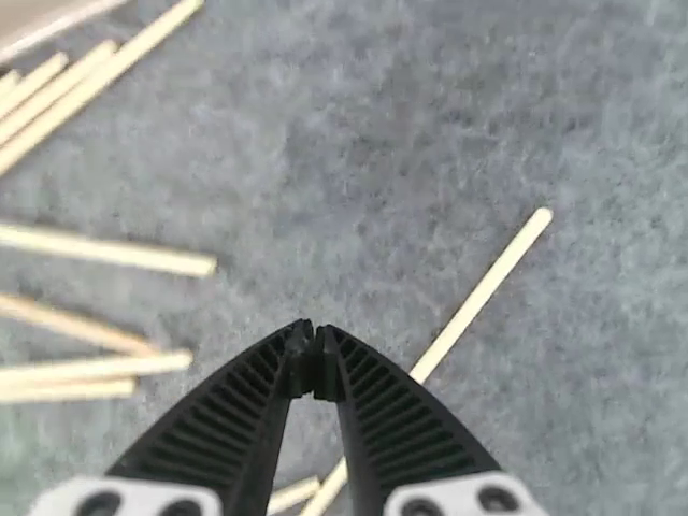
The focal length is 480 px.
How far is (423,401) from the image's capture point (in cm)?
9.9

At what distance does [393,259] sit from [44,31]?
14.3 cm

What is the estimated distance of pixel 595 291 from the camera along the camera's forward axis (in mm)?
173

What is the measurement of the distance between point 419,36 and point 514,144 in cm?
4.9

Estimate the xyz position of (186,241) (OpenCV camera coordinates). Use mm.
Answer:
(-61, -6, 177)

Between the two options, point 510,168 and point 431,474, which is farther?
point 510,168

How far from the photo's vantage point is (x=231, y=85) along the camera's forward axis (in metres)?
0.169

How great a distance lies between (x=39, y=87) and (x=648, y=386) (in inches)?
9.49

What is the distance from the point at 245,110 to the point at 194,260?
0.056 metres

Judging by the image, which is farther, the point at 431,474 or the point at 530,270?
the point at 530,270

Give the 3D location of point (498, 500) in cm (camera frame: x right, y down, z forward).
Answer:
(2.2, 3.7, 7.5)

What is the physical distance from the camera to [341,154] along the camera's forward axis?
170mm

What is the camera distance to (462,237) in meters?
0.172

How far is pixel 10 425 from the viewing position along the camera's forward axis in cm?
19.0

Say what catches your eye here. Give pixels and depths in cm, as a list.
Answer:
- single chopstick (484,286): 17.2 cm

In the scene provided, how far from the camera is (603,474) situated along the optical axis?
0.181 m

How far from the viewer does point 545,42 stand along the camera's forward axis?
0.162 meters
